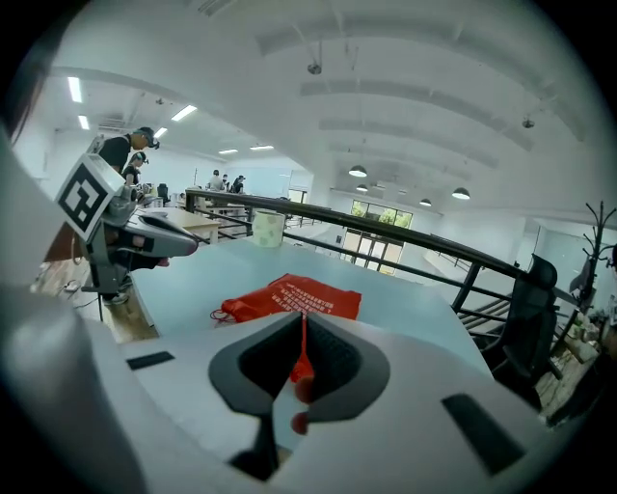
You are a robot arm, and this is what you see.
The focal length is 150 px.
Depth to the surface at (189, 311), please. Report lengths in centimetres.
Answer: 27.0
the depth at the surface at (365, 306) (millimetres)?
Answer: 437
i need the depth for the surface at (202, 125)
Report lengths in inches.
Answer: 134.9
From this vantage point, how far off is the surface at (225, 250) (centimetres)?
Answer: 64.0
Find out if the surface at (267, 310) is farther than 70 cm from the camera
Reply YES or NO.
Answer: NO
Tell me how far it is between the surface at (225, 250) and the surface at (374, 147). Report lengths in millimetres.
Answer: 5262
